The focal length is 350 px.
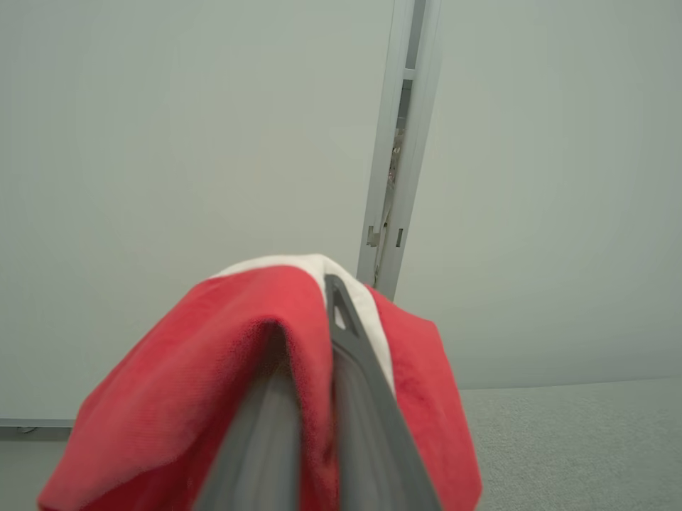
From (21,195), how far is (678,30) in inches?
42.22

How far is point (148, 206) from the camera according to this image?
0.511 m

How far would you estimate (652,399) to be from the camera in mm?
474

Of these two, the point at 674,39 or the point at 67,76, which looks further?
the point at 674,39

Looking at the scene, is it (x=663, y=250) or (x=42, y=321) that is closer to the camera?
(x=42, y=321)

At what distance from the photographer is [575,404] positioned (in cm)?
44.2

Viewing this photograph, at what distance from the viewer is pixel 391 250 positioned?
2.066 feet

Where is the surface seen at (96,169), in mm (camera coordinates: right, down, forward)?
(-360, -128, 475)

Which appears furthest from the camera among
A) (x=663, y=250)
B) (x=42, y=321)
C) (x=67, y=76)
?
(x=663, y=250)

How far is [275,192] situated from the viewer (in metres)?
0.551

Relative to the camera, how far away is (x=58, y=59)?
1.362ft

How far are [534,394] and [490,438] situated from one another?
121mm

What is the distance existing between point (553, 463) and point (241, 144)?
53.7 cm

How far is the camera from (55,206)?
478 mm

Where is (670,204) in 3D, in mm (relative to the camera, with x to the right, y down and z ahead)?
(626, -97, 698)

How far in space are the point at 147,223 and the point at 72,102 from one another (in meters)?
0.194

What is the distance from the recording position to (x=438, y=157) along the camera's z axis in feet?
1.915

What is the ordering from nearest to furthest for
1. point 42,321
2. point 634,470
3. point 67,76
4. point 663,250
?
point 634,470 < point 67,76 < point 42,321 < point 663,250

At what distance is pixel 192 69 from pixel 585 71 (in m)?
0.609

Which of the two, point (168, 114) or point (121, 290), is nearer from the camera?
point (168, 114)

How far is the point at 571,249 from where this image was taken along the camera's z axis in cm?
69.2

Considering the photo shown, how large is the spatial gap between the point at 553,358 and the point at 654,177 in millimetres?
395

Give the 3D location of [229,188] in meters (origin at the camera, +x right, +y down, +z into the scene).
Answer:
(-0.175, -0.106, 0.532)
